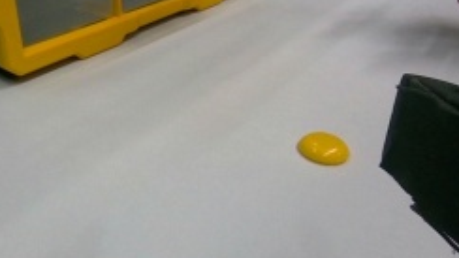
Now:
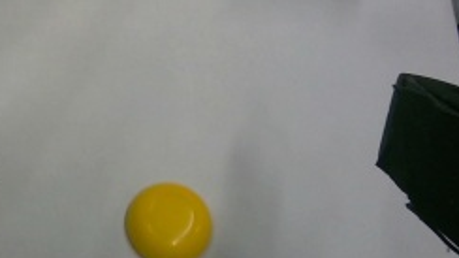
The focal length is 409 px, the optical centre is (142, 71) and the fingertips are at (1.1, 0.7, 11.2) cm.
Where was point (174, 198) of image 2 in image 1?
[326, 138]
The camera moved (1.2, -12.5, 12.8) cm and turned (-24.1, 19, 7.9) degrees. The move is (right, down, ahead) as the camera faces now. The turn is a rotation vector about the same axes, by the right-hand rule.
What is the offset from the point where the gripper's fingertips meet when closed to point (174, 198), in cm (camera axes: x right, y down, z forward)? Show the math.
In image 1: (326, 138)
Lens distortion: small
Corrected for the turn = (326, 138) rotated by (24.1, -19, -7.9) degrees = (176, -52)
Disparity in y = -52 - 198 = -250 px
Pixels from centre = -52 - 71 = -123 px
Depth = (focal length · move down - pixels from centre · move ahead) / disparity = (409 · (-12.5) - (-123) · 12.8) / (-250) = (-5112.5 - (-1574.4)) / (-250) = -3538.1 / (-250) = 14.2 cm
Right of the camera = (x - centre x) · depth / focal length = (174 - 142) · 14.2 / 409 = 1.1 cm
Down from the camera = (y - centre y) · depth / focal length = (198 - 71) · 14.2 / 409 = 4.4 cm
From the fingertips = (right, down, depth) - fingertips = (1.1, 4.4, 14.2) - (1.1, 0.7, 11.2) = (0.0, 3.7, 3.0) cm
If I closed now, would that point be between the fingertips? no
